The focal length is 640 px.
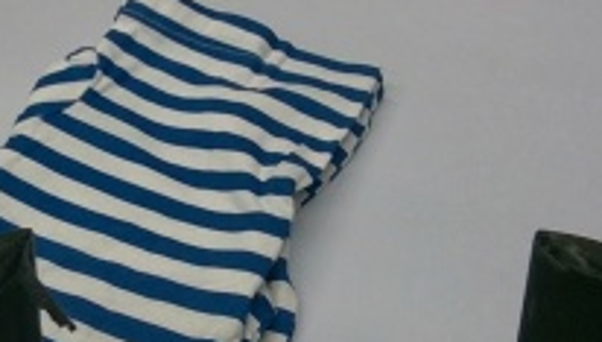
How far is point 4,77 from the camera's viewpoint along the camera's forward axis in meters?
0.343

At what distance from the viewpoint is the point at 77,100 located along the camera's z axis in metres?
0.279

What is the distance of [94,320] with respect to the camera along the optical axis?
215mm

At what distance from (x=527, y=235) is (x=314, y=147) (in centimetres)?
9.1

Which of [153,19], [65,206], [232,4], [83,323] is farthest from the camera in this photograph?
[232,4]

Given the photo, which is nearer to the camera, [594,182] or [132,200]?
[132,200]

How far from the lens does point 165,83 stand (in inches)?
11.76

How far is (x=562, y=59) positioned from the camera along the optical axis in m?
0.339

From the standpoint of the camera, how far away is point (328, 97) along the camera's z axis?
0.292 meters

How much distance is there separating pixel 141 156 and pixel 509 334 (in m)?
0.159

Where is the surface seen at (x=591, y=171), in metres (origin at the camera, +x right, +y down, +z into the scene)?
(0.120, 0.001, 0.283)

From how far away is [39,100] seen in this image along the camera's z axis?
0.274 m

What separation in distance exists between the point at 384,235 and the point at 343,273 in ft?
0.083

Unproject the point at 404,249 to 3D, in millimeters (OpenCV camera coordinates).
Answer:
(40, 31, 253)

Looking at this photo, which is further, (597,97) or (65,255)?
(597,97)

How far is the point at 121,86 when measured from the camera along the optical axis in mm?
291

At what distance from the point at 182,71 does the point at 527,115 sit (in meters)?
0.161

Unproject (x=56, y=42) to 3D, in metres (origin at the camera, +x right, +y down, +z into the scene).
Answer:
(-0.143, -0.075, 0.365)

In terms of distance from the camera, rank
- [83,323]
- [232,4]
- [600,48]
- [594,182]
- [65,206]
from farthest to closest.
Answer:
[232,4] → [600,48] → [594,182] → [65,206] → [83,323]

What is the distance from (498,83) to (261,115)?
123mm

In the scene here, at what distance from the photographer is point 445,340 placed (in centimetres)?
22.5

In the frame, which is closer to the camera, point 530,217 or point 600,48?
point 530,217

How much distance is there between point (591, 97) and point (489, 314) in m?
0.138
